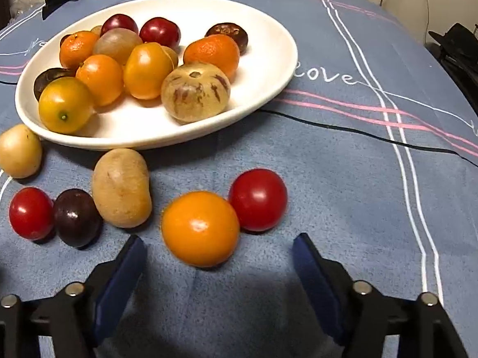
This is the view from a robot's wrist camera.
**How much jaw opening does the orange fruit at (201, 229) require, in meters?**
~0.034 m

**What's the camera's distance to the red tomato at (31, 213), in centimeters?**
~11.0 cm

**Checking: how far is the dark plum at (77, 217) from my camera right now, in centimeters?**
~11.2 cm

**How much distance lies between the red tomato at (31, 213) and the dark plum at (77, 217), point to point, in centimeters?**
~3.2 cm

